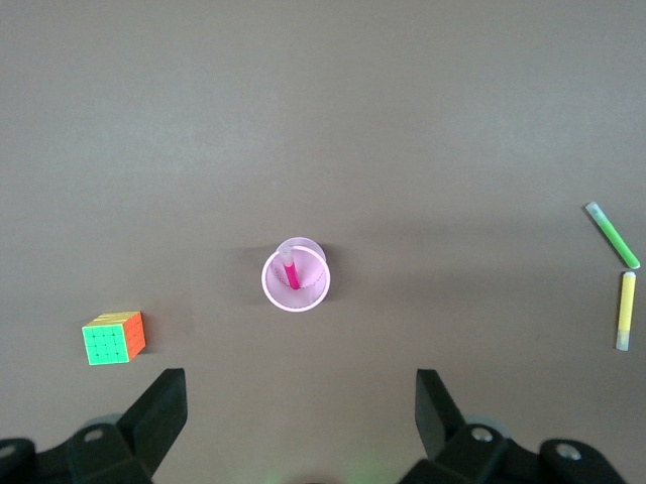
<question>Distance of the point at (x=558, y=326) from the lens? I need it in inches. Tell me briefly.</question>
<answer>The point at (x=558, y=326) sits about 25.2 inches away.</answer>
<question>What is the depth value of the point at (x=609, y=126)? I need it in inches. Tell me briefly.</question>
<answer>Looks like 23.1 inches.</answer>
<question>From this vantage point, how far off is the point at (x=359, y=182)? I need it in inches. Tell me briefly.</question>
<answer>The depth is 23.4 inches.</answer>
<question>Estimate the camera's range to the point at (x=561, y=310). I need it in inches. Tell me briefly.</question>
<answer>Estimated at 25.0 inches.</answer>
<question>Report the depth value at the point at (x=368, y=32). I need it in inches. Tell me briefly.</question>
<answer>It's 22.0 inches away.</answer>
